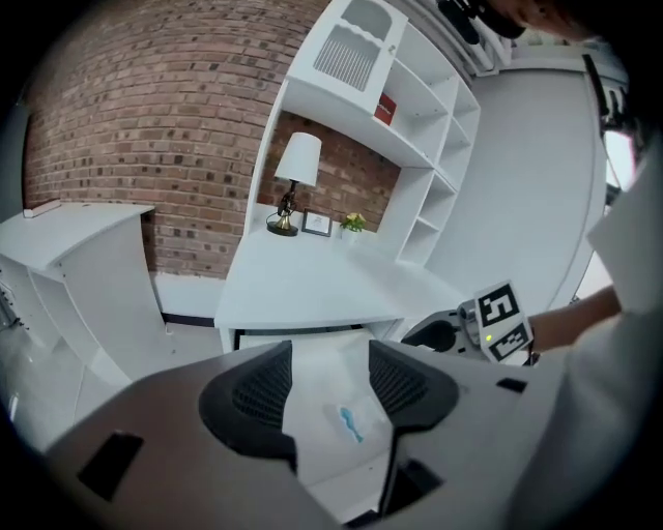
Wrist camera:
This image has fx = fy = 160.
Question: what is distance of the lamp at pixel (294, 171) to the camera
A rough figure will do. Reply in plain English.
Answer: The depth is 482 millimetres.

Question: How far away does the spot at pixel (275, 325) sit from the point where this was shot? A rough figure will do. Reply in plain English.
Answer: Around 220 millimetres.

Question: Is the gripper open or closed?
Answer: It's open.

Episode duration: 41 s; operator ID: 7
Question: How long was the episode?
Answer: The episode lasted 41 s.

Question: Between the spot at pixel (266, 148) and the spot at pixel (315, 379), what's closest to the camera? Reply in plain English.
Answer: The spot at pixel (315, 379), it seems.

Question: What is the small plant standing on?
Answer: The white desk.

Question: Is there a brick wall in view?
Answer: Yes, a brick wall is behind the desk.

